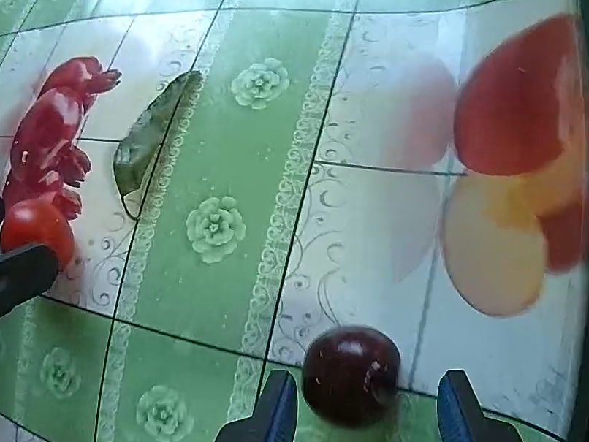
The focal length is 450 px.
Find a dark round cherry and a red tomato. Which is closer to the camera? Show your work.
Dark round cherry: at (354, 363), depth ≈ 11.3 cm
Red tomato: at (33, 221), depth ≈ 13.5 cm
Compare the depths: 11.3 < 13.5
Closer: dark round cherry
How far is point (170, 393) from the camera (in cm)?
14.3
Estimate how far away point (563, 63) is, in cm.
10.7
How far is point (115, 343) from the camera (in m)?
0.15
